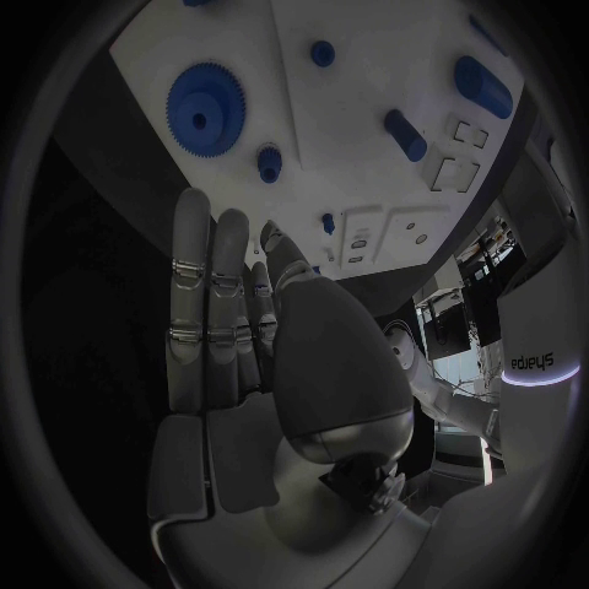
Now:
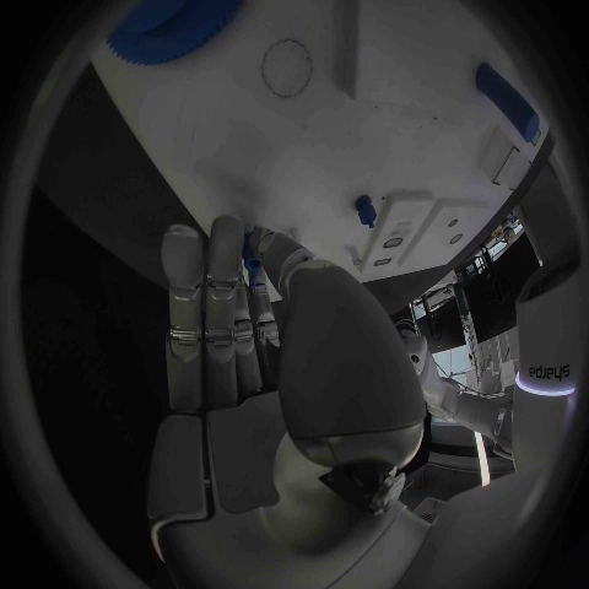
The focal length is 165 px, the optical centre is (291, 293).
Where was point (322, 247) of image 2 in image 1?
[305, 248]
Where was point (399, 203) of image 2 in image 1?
[352, 215]
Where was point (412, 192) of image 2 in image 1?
[364, 207]
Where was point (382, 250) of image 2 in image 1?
[351, 250]
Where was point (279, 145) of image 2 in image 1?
[268, 192]
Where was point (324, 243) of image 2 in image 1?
[306, 246]
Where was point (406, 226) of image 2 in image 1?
[365, 231]
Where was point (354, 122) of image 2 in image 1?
[309, 174]
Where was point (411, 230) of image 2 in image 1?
[373, 234]
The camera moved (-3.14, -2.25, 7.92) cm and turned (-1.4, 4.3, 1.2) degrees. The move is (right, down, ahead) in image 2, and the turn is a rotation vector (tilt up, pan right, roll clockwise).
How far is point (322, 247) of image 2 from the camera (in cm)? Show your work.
Match in image 1: (305, 248)
Lens distortion: too large to triangulate
Depth ≈ 17.2 cm
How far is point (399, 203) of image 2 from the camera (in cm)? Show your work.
Match in image 1: (352, 215)
Lens distortion: too large to triangulate
Depth ≈ 11.6 cm
